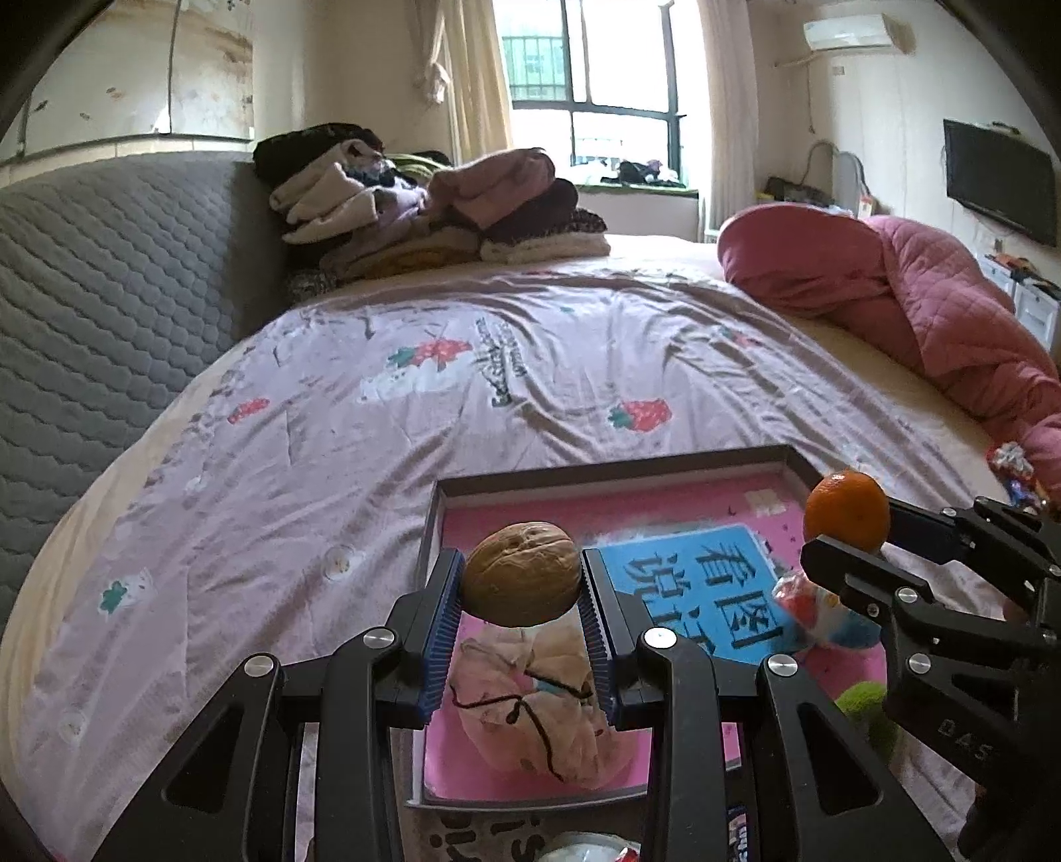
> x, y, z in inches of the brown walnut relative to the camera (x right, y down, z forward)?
(0.0, 1.2, 3.9)
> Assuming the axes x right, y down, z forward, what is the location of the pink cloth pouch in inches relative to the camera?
(0.3, 4.0, 5.5)
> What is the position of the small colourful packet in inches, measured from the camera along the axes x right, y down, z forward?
(6.3, 3.4, 6.6)
